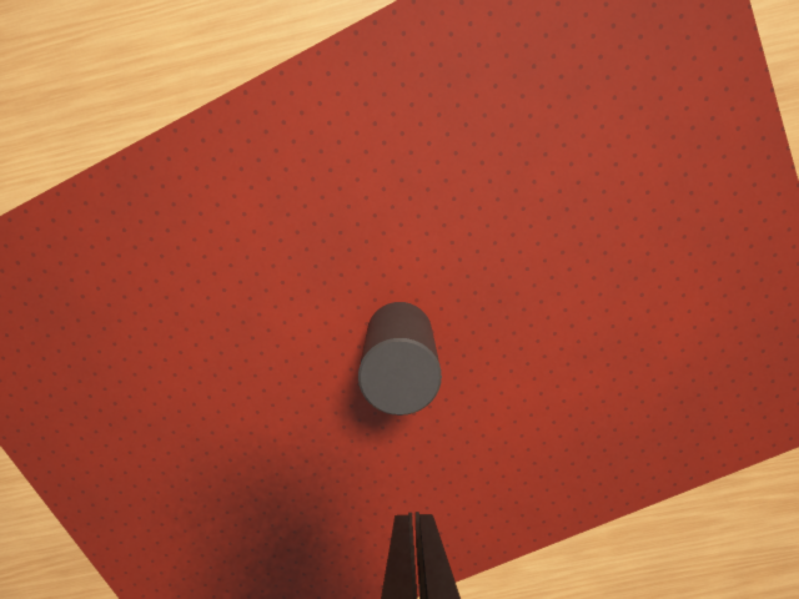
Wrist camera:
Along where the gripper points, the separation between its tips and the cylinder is 9.0 centimeters.
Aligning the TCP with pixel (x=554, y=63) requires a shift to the right.
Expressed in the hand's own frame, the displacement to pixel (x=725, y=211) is 15.6 centimeters right, 6.0 centimeters up and 14.3 centimeters forward.
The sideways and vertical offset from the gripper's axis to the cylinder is 0.1 centimeters left and 0.5 centimeters up.
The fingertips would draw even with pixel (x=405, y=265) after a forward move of 14.6 centimeters.
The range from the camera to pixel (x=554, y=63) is 21.6 centimeters.
